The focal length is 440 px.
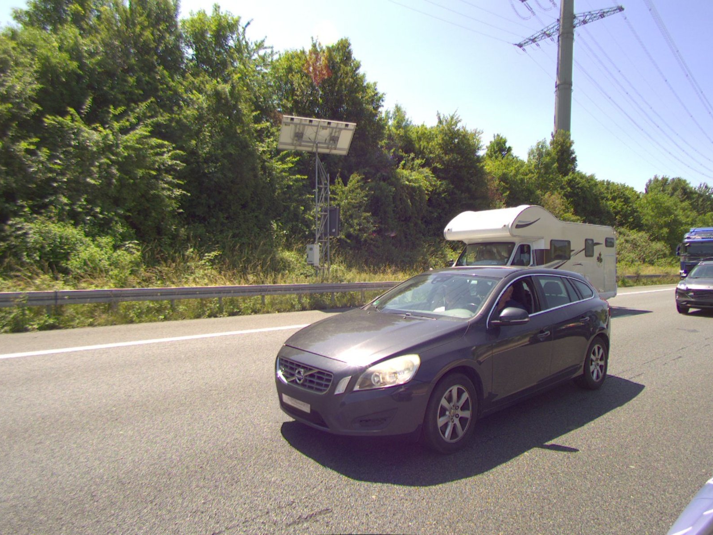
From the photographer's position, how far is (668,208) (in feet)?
177

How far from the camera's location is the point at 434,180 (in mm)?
28518

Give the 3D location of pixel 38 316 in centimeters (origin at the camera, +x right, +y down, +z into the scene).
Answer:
(-721, 106, 1020)

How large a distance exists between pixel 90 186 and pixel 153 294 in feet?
18.5

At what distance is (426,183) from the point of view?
27882 millimetres

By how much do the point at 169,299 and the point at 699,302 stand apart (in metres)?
15.3

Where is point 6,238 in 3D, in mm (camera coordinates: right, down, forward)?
(-9414, -766, 12138)

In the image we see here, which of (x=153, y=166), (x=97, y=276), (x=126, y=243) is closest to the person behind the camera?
(x=97, y=276)

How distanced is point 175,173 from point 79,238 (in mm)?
5129

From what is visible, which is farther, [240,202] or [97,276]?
[240,202]

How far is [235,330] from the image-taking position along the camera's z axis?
950 cm

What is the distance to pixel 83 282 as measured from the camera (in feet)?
38.2

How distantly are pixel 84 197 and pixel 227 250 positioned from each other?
502 cm

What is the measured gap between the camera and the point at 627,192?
54.8 metres

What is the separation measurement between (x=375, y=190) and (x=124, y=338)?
1618cm

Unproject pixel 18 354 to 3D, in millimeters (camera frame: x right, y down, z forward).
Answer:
(-5292, 1304, 7078)

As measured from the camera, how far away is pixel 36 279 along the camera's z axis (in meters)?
10.6

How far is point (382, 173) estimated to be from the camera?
25143 millimetres

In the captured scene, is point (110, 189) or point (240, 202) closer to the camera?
point (110, 189)

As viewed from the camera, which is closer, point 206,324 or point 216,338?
point 216,338

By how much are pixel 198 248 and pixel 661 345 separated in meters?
14.5

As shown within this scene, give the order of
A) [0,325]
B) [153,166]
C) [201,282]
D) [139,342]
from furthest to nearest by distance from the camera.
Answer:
[153,166], [201,282], [0,325], [139,342]

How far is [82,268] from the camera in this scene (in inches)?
467
